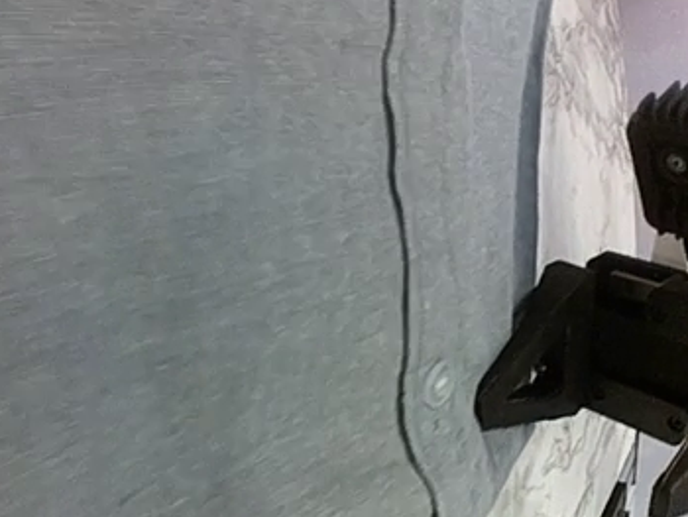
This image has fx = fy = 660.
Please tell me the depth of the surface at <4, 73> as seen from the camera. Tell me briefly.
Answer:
From the lens, the surface at <4, 73> is about 0.086 m away.
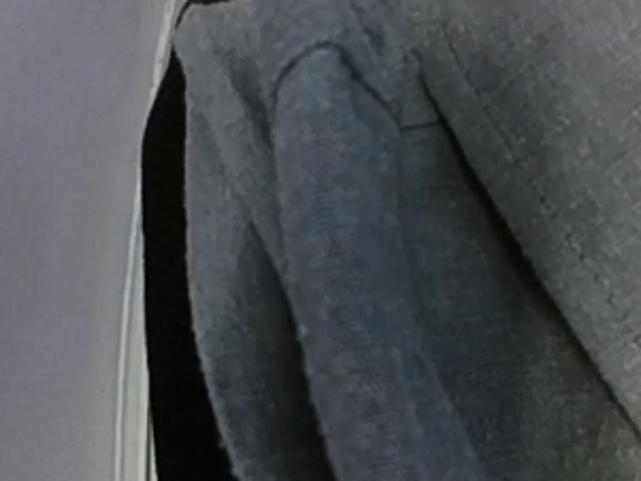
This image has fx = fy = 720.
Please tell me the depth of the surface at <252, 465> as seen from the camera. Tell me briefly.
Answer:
From the lens, the surface at <252, 465> is about 0.107 m away.
